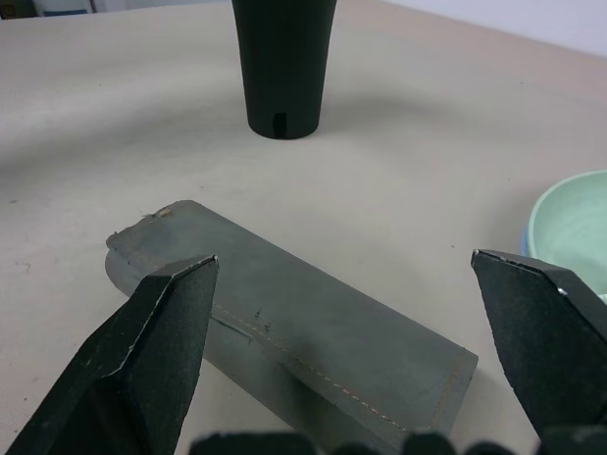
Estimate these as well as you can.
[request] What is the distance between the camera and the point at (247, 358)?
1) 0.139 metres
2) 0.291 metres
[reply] 1) 0.139 metres
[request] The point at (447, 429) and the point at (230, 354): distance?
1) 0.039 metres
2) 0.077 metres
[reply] 2) 0.077 metres
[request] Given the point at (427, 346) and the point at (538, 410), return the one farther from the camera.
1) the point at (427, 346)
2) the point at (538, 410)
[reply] 1) the point at (427, 346)
